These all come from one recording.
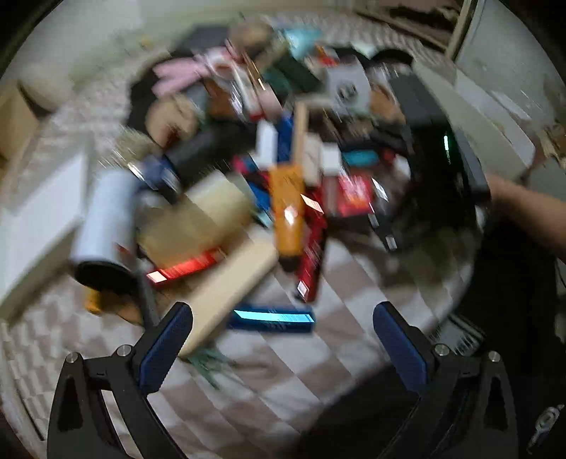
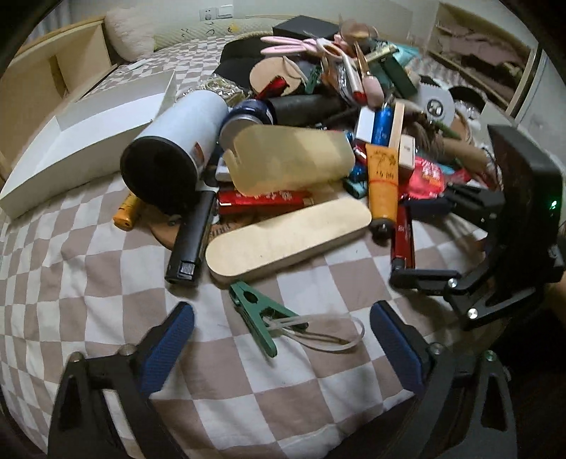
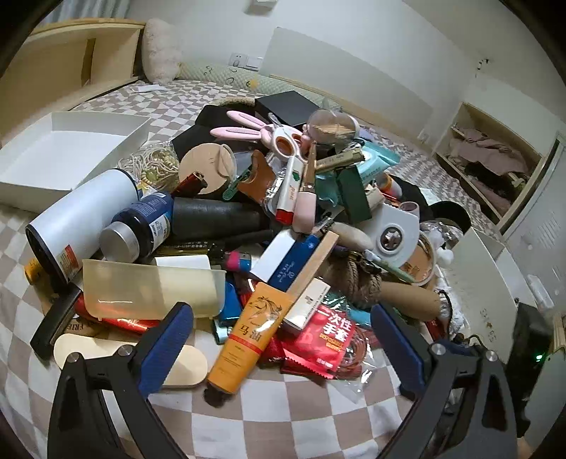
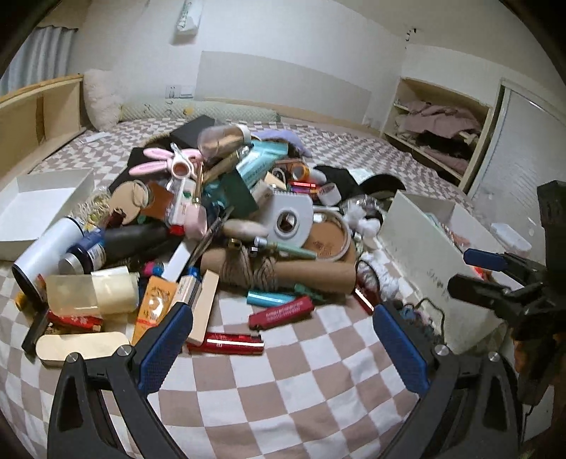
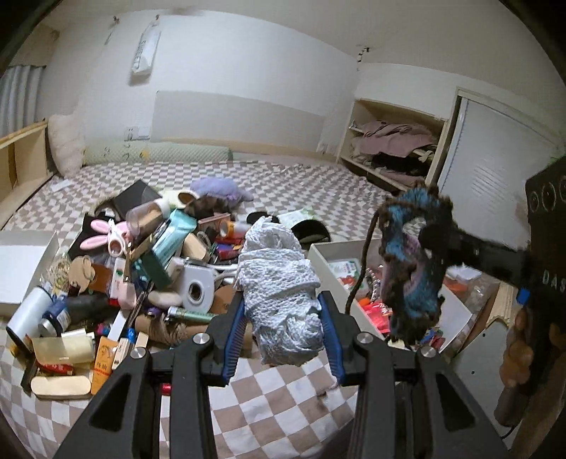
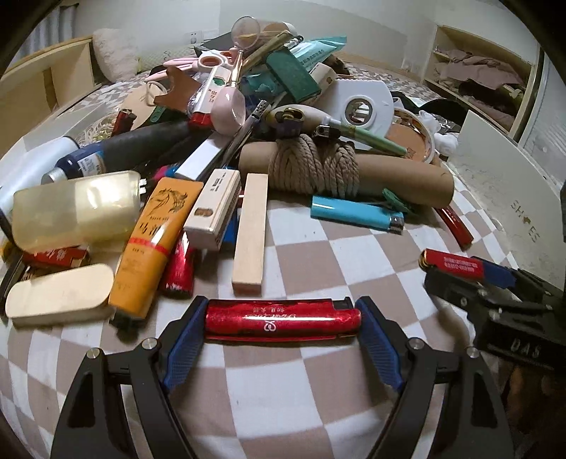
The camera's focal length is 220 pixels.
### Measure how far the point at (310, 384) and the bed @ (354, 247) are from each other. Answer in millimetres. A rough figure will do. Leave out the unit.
96

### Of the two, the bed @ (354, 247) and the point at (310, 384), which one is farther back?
bed @ (354, 247)

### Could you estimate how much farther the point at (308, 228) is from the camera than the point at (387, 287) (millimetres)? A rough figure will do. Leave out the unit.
31

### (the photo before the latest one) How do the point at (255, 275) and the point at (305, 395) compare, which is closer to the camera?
point at (255, 275)

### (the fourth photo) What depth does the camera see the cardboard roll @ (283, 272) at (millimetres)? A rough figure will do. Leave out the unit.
256

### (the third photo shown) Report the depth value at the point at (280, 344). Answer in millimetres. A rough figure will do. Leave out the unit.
170

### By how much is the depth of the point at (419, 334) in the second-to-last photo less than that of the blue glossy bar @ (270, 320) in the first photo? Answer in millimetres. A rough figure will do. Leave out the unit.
60

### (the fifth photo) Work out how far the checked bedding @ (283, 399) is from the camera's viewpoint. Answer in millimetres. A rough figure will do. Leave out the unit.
252

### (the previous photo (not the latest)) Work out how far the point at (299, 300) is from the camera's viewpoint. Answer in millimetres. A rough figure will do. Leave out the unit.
99

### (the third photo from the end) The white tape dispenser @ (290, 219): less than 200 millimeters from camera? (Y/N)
N

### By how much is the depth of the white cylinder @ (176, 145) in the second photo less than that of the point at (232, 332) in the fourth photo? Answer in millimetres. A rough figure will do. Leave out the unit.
85

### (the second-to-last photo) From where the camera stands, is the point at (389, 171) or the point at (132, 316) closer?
point at (132, 316)

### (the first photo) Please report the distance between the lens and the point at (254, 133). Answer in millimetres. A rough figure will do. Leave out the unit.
240

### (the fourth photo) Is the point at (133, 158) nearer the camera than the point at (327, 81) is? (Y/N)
Y

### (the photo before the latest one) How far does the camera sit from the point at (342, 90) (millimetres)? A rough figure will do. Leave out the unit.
1259

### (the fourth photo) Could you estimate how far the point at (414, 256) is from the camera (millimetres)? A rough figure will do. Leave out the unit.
325

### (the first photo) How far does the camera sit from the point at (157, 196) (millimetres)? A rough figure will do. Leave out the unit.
174

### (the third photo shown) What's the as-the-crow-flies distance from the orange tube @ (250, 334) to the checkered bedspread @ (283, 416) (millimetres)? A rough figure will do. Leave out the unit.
77

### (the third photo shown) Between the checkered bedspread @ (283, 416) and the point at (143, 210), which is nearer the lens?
checkered bedspread @ (283, 416)

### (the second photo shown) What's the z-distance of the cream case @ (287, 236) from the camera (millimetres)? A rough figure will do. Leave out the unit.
147

